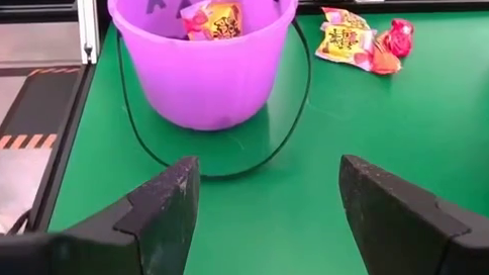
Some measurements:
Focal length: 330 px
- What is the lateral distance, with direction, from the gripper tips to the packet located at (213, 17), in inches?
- My estimate is 1.5 in to the left.
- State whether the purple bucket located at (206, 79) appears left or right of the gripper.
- Left.
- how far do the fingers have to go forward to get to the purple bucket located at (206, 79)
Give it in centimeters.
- About 17.7 cm, forward only.
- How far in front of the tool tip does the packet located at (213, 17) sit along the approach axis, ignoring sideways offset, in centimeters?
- Looks like 29.8 cm.
